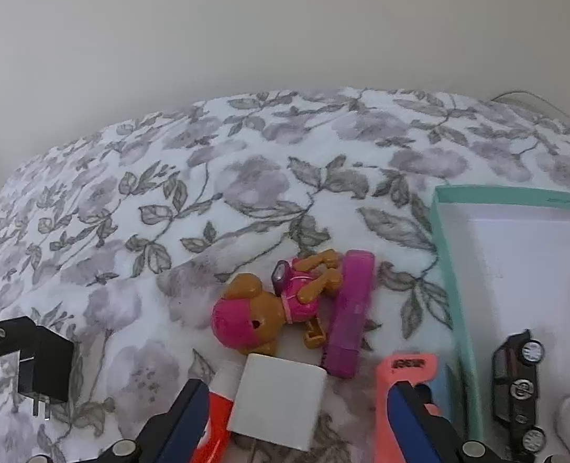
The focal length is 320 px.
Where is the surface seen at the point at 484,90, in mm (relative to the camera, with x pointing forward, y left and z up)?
(343, -258, 205)

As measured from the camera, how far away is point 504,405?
10.6 cm

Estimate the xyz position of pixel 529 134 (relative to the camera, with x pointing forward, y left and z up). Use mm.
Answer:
(274, -265, 126)

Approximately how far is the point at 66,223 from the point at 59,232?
14 millimetres

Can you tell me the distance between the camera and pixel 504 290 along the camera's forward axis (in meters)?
0.169

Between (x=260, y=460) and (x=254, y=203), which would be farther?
(x=254, y=203)

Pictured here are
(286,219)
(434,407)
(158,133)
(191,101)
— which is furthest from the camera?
(191,101)

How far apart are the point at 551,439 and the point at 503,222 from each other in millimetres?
156

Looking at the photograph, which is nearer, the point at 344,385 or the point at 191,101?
the point at 344,385

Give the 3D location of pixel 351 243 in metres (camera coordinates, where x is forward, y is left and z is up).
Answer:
(0.218, -0.046, -0.008)

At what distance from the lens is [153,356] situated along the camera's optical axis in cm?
19.1

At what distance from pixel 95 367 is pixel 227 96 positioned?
397 millimetres

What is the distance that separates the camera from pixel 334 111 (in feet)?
1.120

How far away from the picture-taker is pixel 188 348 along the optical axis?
19.0 cm

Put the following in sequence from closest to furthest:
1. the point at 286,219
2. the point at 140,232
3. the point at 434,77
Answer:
1. the point at 286,219
2. the point at 140,232
3. the point at 434,77

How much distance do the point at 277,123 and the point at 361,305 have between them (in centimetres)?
23.9

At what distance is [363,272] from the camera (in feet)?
0.628

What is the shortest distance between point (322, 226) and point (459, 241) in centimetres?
9.8

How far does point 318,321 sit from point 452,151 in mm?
208

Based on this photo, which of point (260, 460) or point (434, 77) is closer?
point (260, 460)

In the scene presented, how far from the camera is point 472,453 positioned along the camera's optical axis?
5.5 centimetres

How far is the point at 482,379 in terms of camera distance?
0.139m

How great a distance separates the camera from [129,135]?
439 millimetres
